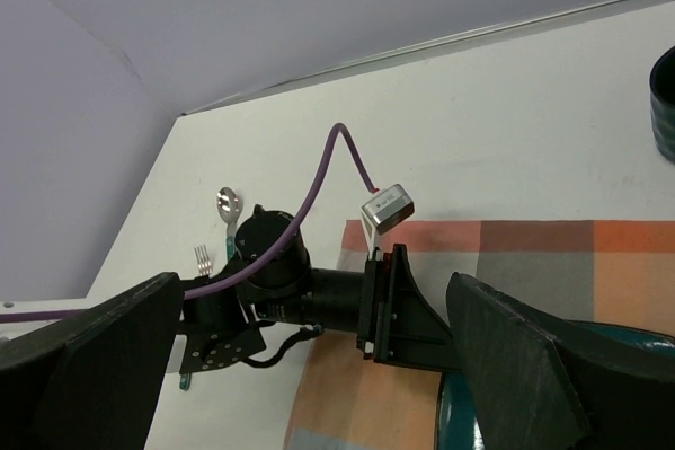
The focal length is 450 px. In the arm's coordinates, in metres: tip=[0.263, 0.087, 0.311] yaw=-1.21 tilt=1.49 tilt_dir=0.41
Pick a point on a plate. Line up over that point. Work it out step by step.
Plate: at (456, 443)
Where the gripper would land: (512, 429)
Offset right in the picture ≈ -0.043 m
Offset up in the picture ≈ -0.009 m
Picture right, in the arm's axes = (cos(yaw), sin(yaw)) = (cos(-1.21), sin(-1.21)) = (0.353, -0.936)
Picture up, in the arm's axes = (-sin(yaw), cos(yaw)) = (0.936, 0.353)
Move = offset right * picture right + offset up * picture up = -0.043 * (0.353, -0.936) + (-0.009) * (0.936, 0.353) = (-0.024, 0.037) m
New position = tip + move = (0.263, 0.087) + (-0.024, 0.037) = (0.239, 0.124) m
Length of the move = sqrt((-0.024)^2 + 0.037^2) = 0.044 m
Lined up to begin with (within 0.02 m)? 0.044 >= 0.02, so no
